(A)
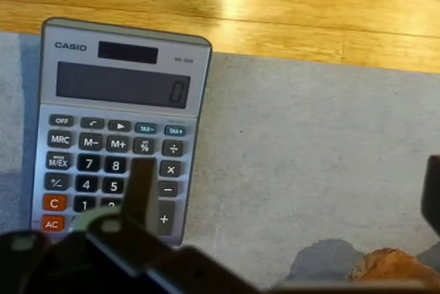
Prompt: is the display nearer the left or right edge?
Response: left

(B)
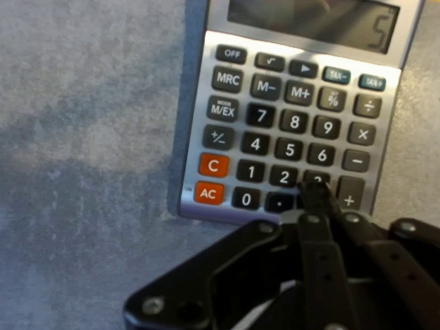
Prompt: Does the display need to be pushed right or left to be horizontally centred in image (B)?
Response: left

